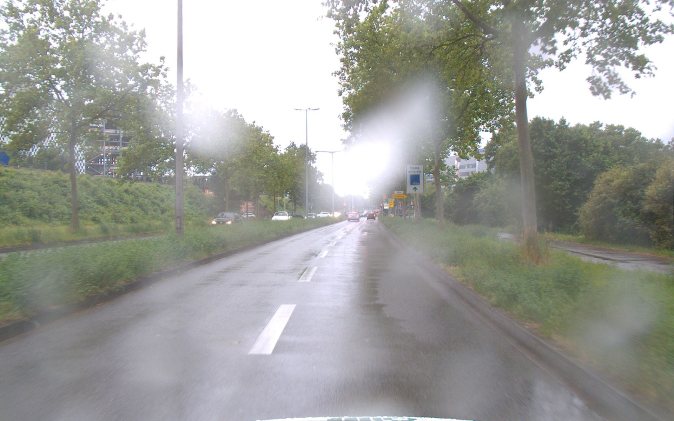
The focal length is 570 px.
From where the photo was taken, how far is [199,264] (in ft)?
48.4

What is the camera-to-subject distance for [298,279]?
473 inches

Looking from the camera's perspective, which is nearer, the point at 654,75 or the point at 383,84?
the point at 654,75

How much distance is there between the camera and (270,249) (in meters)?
20.1

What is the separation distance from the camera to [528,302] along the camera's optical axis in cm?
716

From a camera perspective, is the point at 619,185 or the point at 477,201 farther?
the point at 477,201

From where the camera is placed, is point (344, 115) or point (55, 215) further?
point (55, 215)

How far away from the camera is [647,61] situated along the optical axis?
12483 millimetres

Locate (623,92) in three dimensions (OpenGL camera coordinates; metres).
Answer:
(6.30, 2.45, -12.71)

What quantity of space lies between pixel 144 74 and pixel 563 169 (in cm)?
2262

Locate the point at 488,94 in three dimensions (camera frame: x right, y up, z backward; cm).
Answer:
(596, 436, -2309)

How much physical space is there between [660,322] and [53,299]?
7292mm

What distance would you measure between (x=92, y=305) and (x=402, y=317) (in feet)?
15.3

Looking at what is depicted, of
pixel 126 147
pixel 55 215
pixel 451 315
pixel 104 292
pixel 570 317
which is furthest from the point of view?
pixel 55 215

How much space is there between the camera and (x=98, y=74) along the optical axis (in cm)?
2813

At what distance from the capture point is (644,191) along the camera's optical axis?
21.4 m

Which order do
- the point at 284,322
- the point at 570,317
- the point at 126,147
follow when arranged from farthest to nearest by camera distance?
the point at 126,147, the point at 284,322, the point at 570,317

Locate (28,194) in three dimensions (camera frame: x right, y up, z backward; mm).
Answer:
(-26377, 1003, -47561)

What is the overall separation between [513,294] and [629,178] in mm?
16563

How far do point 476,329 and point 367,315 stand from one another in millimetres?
1618

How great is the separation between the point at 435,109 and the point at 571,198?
1090 cm

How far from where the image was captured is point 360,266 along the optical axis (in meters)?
14.6

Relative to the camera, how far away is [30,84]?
93.1 feet
